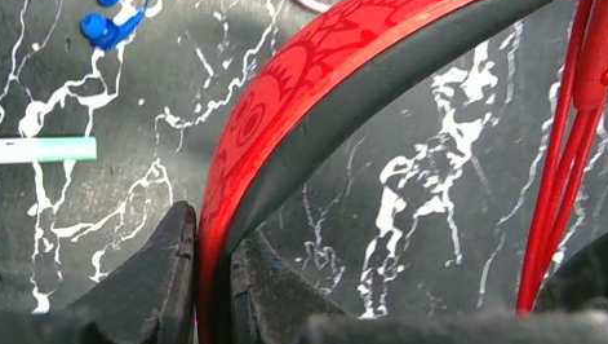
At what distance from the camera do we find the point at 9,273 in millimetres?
290

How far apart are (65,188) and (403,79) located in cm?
24.2

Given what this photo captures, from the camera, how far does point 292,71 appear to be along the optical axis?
0.106 m

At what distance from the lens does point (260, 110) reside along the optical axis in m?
0.107

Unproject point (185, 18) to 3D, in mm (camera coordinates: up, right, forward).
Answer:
(83, -64, 293)

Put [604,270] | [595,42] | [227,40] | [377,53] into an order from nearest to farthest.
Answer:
[377,53], [595,42], [604,270], [227,40]

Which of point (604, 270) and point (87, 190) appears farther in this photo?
point (87, 190)

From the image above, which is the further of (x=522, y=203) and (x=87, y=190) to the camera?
(x=522, y=203)

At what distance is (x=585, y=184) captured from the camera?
16.44 inches

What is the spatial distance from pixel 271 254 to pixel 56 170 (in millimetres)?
219

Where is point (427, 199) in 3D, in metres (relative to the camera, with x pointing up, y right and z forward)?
(-0.017, 0.078, 0.375)

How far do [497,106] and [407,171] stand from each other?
73 millimetres

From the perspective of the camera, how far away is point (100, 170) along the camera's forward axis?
0.969 ft

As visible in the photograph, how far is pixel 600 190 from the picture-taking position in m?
0.424

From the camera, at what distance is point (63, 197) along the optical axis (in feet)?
0.956

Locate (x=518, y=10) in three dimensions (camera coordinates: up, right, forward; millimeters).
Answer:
(27, 35, 98)

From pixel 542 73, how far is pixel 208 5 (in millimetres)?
223

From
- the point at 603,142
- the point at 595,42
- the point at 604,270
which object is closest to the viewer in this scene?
the point at 595,42

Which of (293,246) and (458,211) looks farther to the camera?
(458,211)

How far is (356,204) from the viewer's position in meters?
0.358

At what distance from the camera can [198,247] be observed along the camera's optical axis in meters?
0.115

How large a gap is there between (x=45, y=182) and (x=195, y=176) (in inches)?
3.26

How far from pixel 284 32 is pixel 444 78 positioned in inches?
4.25
